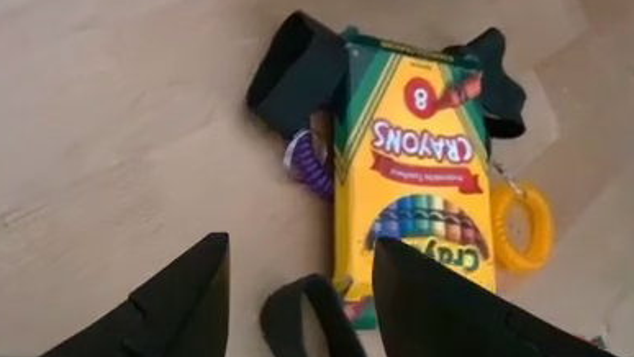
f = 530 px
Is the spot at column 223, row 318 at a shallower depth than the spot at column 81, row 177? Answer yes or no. yes
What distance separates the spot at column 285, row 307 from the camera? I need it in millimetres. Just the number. 191
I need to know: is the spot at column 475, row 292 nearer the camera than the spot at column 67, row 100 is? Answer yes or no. yes
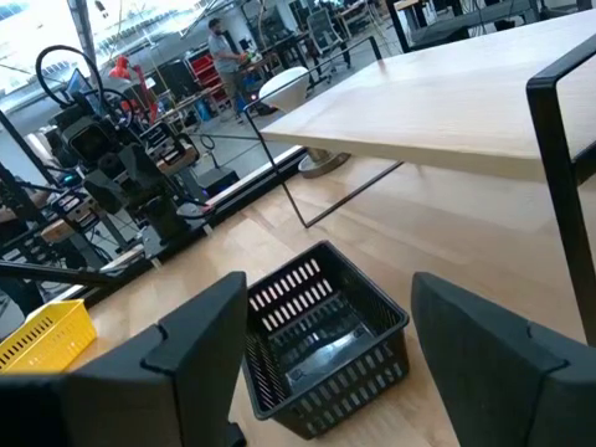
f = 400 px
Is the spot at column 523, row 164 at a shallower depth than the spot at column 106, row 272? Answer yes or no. yes
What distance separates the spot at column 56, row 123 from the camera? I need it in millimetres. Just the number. 542
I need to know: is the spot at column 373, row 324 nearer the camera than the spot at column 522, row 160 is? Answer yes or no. no
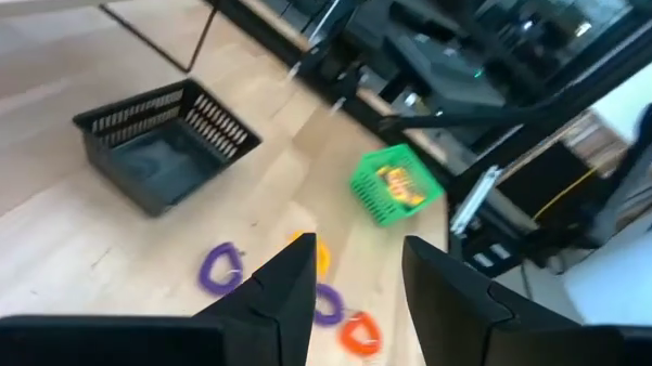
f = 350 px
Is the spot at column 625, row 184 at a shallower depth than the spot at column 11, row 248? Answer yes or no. no
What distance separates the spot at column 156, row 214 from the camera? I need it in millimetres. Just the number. 336
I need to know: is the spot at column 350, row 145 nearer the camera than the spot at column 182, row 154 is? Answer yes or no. no
